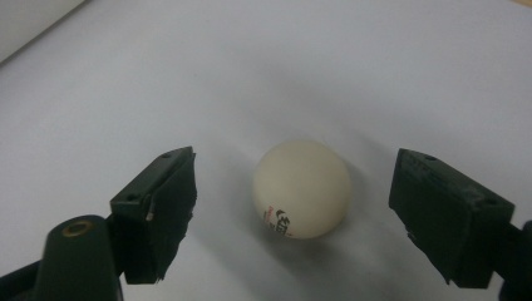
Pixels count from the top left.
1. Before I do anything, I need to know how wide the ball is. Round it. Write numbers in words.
four centimetres
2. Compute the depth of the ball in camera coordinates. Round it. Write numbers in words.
ten centimetres
